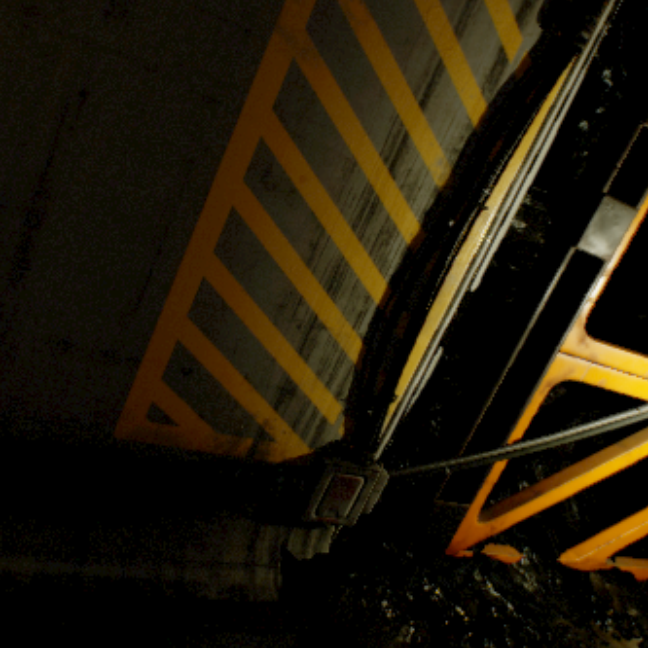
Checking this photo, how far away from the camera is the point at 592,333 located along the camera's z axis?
8274 millimetres

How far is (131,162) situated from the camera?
3.45m

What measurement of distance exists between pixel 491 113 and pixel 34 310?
3.24m

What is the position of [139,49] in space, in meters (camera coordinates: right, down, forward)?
(-1.01, -1.50, 3.19)

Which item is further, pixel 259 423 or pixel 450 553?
pixel 450 553

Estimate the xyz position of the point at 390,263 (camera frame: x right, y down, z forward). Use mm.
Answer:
(459, -452, 4466)

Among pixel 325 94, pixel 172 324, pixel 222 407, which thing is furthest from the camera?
pixel 222 407

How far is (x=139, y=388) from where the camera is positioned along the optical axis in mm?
4141

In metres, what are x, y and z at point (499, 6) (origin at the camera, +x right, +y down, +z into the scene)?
(1.12, -2.05, 3.89)

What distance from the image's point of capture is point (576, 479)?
21.5ft

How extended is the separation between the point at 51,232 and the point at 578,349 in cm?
447

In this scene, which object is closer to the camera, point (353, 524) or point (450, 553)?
point (353, 524)

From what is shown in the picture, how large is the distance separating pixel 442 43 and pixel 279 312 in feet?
6.74

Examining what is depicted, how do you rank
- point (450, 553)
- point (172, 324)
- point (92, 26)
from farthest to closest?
point (450, 553) > point (172, 324) > point (92, 26)

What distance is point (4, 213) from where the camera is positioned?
3.31 m

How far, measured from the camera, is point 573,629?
6.49 meters

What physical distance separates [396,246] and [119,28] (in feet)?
7.52

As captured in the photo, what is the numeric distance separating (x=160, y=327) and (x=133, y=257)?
0.52 m

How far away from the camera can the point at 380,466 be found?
17.4 ft

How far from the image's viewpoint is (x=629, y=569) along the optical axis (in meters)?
7.70

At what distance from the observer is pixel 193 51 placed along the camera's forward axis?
3.31m

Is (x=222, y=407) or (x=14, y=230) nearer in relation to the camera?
(x=14, y=230)

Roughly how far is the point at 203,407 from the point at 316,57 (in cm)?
246
